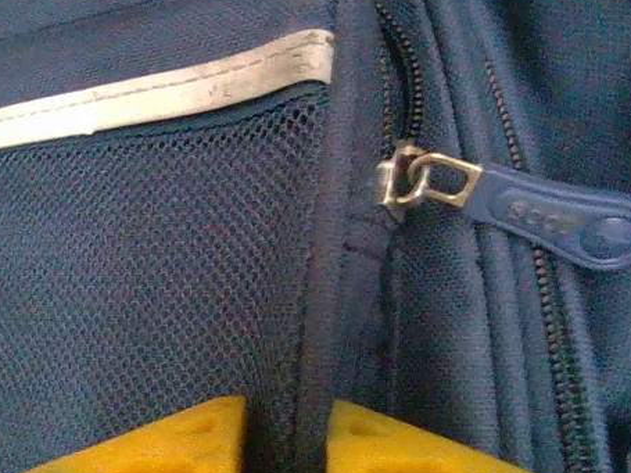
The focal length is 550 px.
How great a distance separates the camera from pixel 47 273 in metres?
0.12

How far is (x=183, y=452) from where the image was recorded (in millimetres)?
71

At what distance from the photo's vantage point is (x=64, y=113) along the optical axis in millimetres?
119

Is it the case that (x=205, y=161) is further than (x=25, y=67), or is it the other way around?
(x=25, y=67)

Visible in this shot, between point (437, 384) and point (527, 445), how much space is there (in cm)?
1.9

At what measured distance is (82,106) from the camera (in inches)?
4.60

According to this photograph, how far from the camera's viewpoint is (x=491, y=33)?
11.8 centimetres

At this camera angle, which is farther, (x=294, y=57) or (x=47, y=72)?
(x=47, y=72)

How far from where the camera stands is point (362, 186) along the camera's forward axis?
93 millimetres

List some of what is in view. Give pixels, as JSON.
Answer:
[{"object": "mesh pocket", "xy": [94, 280]}]

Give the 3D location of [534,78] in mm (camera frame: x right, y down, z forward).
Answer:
(45, -33, 117)

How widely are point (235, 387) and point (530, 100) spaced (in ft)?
0.27

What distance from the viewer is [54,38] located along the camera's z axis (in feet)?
0.41

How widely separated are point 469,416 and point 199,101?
3.04 inches

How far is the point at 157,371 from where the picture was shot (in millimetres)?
103

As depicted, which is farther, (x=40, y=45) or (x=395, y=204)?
(x=40, y=45)

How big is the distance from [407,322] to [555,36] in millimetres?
66

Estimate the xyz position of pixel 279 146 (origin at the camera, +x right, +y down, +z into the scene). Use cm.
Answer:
(-0.6, -1.6, 9.5)
